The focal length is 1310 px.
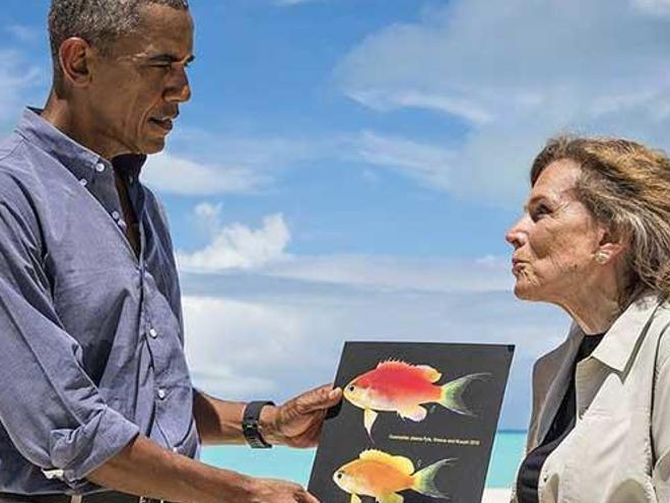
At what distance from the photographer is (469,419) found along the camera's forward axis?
10.7 ft

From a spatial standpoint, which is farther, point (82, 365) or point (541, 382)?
point (541, 382)

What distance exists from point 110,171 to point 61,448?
71cm

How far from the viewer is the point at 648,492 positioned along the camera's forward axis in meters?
3.05

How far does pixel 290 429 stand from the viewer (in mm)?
3650

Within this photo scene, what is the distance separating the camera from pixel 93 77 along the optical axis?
3.11 meters

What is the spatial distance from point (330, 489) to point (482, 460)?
0.45m

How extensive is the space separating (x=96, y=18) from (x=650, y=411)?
1.60m

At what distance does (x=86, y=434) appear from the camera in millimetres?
2790

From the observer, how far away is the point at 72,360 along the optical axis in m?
2.82

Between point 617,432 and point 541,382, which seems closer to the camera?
point 617,432

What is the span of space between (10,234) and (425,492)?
1190mm

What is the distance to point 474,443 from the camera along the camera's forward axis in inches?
126

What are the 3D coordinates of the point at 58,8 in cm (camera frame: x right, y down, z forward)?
(-67, -58, 316)

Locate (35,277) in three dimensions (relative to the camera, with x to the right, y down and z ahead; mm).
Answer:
(-653, 57, 2859)

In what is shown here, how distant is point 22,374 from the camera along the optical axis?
110 inches

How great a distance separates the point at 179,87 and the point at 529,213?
3.22ft

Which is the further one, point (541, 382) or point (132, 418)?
point (541, 382)

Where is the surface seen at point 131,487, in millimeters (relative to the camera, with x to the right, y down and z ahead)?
(-444, 514, 2865)

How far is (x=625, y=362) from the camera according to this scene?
3.19 meters

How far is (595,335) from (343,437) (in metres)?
0.72
